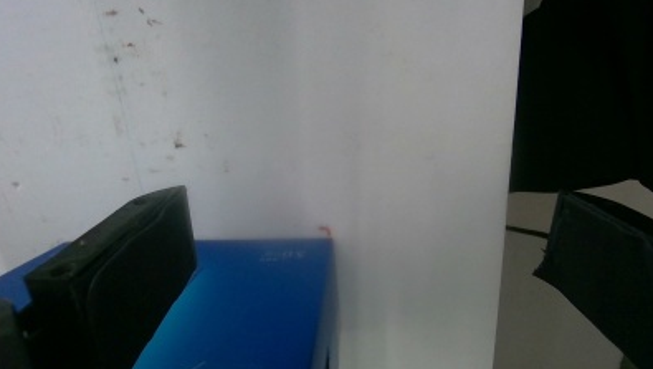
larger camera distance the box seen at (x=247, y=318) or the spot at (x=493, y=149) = the spot at (x=493, y=149)
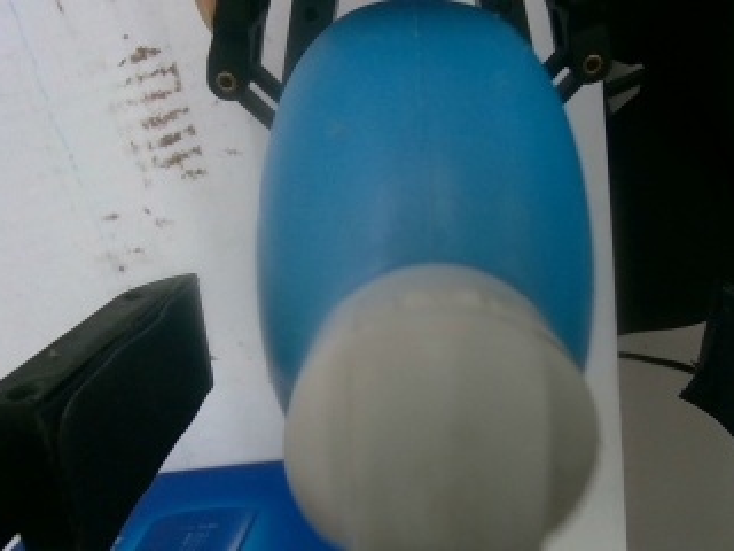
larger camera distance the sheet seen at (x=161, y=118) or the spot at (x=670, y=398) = the spot at (x=670, y=398)
